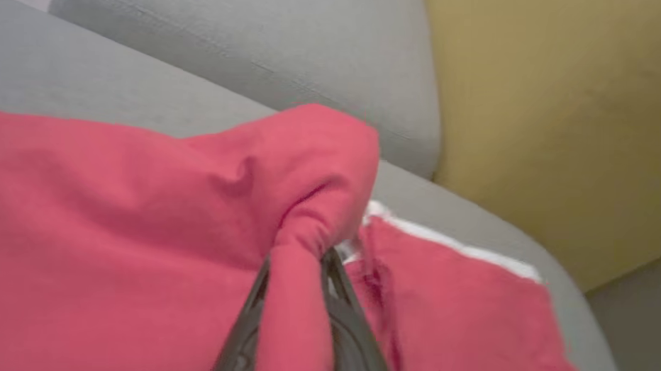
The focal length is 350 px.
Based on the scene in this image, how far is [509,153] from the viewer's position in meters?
0.462

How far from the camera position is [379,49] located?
23.79 inches

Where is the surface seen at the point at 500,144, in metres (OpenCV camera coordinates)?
(0.215, -0.051, 0.473)

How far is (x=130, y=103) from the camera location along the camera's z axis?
0.248 metres

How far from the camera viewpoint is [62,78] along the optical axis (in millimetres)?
233

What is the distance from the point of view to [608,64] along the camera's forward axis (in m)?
0.385

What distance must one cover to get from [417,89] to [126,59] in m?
0.447

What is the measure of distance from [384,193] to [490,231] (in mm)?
137

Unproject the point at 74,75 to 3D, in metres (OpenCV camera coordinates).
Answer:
(-0.184, -0.080, 0.242)

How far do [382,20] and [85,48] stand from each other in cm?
57.4

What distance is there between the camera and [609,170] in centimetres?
42.4

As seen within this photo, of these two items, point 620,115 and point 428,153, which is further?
point 428,153

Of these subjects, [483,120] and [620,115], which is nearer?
[620,115]

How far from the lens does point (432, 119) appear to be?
0.582 meters

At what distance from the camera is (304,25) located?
52.0cm

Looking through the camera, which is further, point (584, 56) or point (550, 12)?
point (550, 12)

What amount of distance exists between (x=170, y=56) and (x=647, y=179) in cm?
57.0

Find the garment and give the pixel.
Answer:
(56,243)
